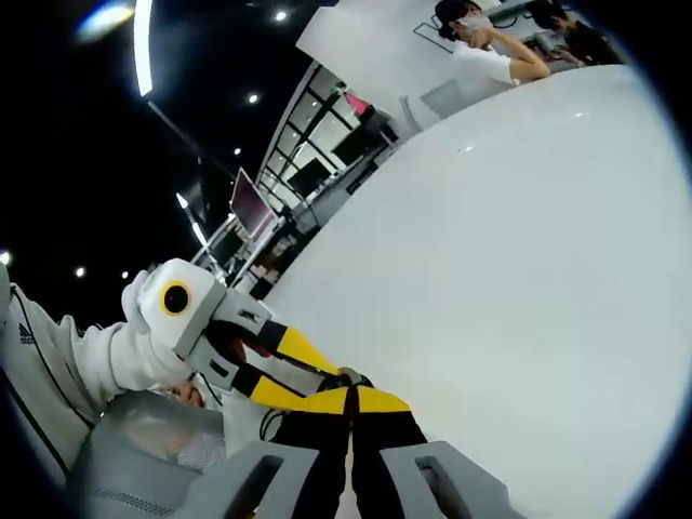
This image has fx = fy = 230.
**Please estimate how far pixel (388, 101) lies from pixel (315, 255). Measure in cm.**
201.1 cm.

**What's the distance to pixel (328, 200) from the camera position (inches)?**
83.8 in.

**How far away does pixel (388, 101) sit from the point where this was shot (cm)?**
167.0 cm.

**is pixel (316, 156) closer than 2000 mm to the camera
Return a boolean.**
False

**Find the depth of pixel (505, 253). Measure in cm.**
13.3 cm.

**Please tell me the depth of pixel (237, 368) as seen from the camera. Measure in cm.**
14.4 cm.

